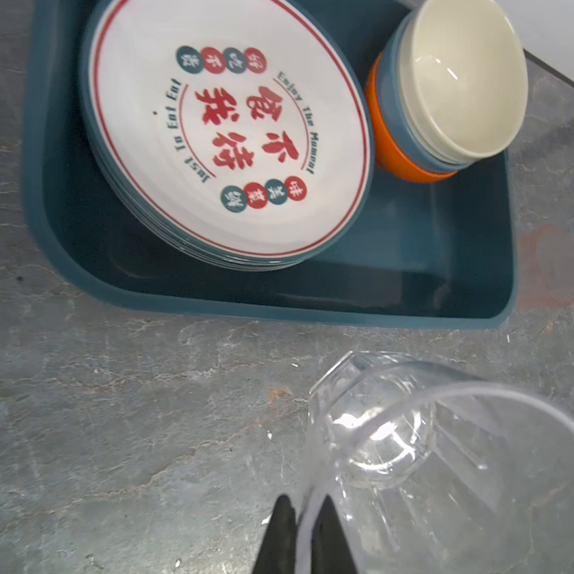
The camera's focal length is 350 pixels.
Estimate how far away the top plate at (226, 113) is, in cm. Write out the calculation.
Actual size ≈ 19.5 cm
Edges: (91, 124), (369, 124)
Apparent size = 369 - 91 = 278 px
Distance = focal length * actual size / apparent size = 350 * 19.5 / 278 = 24.6 cm
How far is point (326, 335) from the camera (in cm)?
29.9
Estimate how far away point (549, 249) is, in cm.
47.5
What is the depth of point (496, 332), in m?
0.403
